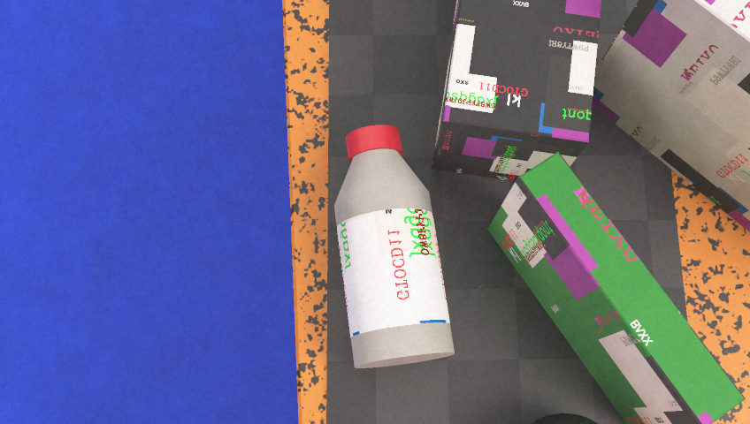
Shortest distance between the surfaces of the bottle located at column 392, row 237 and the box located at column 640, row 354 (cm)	3.3 cm
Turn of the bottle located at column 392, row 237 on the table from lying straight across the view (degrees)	82 degrees
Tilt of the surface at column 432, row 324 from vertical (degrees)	53 degrees
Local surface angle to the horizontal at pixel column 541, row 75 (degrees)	0 degrees
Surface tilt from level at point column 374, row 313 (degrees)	29 degrees
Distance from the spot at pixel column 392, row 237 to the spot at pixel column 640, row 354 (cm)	13.0 cm
